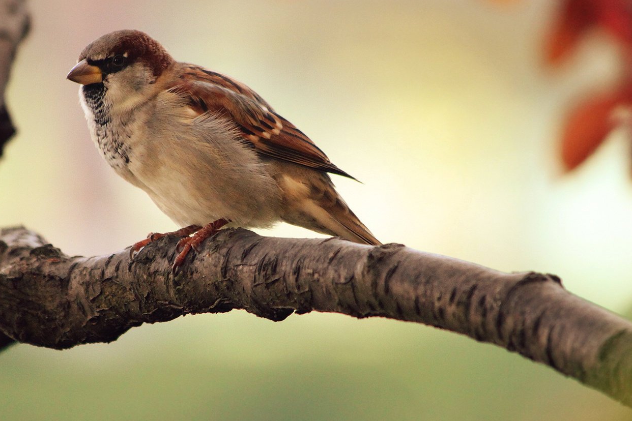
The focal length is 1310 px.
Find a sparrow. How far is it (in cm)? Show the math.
Position in the image: (205, 144)
Edge pixels: (74, 68), (378, 244)
Size in pixels = sqrt((378 - 74)^2 + (244 - 68)^2) = 351 px
True size ≈ 12.5 cm
Depth = focal length * true size / size in pixels = 1310 * 12.5 / 351 = 46.7 cm
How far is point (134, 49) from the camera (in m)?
0.47
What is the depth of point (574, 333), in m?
0.28
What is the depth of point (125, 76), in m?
0.47
